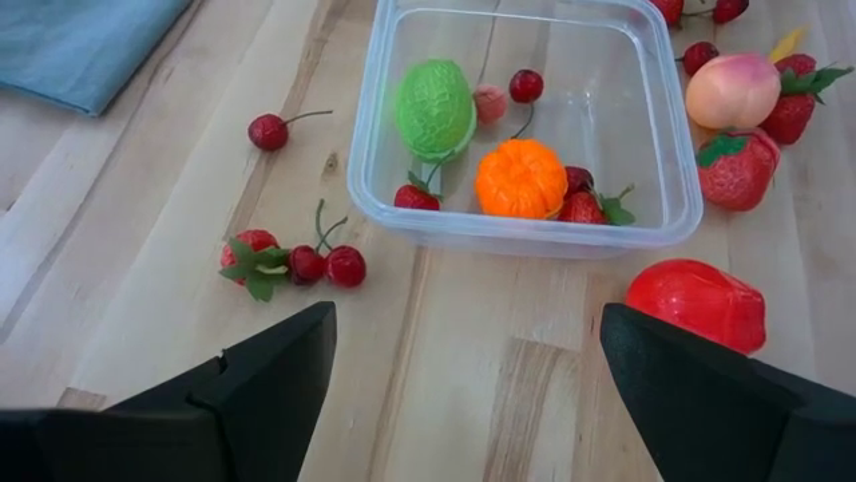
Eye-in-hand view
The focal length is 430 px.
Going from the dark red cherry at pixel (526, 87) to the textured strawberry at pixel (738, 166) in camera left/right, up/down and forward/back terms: 11.9 cm right, 6.0 cm down and 3.7 cm back.
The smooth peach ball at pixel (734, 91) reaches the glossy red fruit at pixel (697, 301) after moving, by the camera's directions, 6.8 cm left, 12.5 cm down and 7.1 cm back.
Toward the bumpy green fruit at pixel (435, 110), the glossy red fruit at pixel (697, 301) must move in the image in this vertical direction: up.
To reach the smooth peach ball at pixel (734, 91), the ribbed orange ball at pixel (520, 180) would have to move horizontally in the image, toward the right.
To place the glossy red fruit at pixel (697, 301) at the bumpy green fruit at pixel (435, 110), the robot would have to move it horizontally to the left in the image.
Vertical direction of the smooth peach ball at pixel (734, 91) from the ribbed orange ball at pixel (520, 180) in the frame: up
